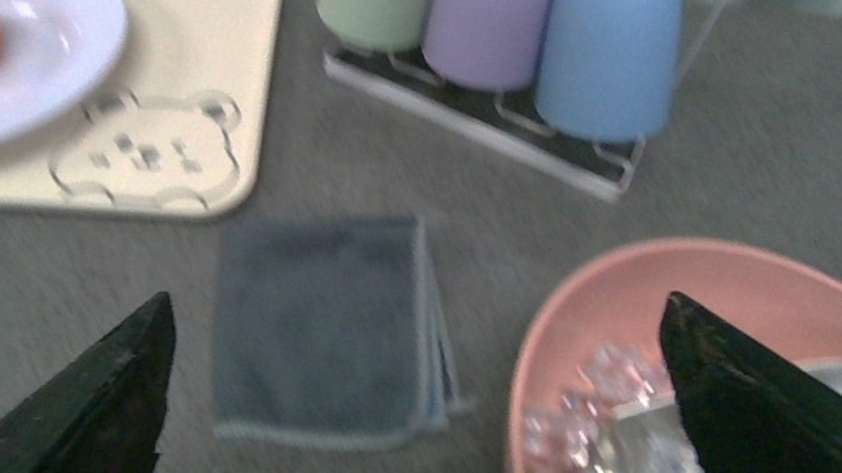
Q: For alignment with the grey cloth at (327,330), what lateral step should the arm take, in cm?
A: 2.3 cm left.
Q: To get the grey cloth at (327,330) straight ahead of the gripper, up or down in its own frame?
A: Down.
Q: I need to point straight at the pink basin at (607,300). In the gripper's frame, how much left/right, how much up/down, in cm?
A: 10.8 cm right / 13.2 cm down.
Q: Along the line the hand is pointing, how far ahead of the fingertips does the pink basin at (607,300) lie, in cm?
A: 15.0 cm.
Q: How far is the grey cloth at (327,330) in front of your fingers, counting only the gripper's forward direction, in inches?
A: 7.0 in.
